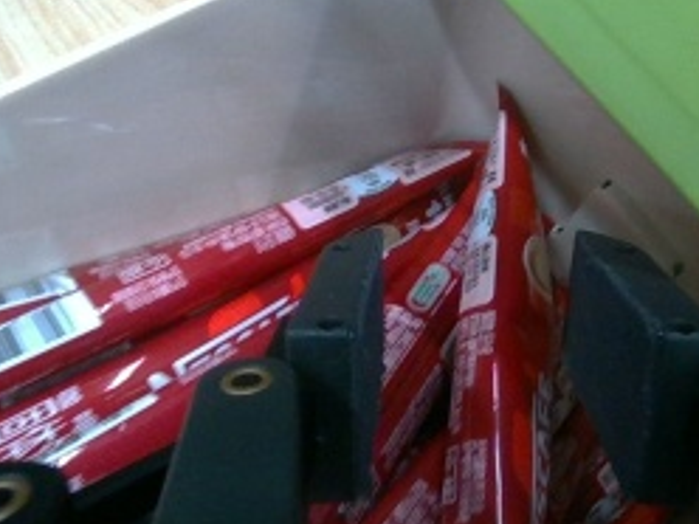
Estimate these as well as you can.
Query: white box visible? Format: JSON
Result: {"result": true}
